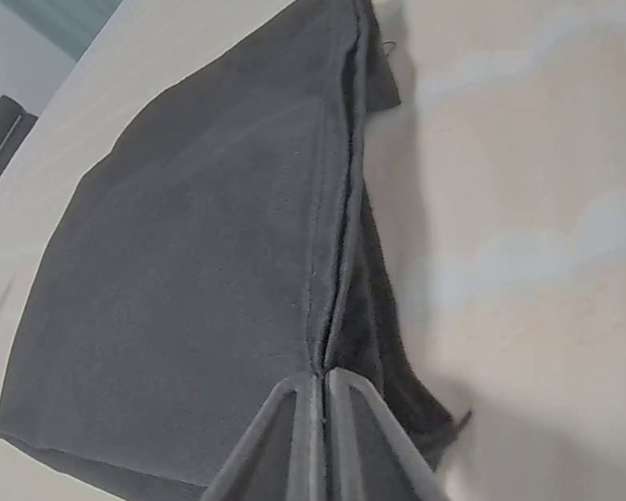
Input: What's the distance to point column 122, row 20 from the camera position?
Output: approximately 32.3 inches
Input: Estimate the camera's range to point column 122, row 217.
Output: approximately 9.4 inches
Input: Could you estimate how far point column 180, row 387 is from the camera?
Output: approximately 6.0 inches
